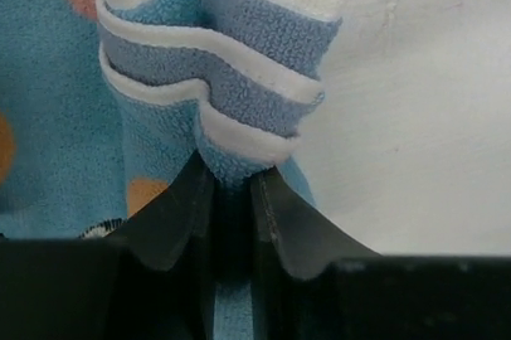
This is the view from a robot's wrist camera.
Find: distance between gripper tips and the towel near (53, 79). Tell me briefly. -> Estimated at 2.8 inches.
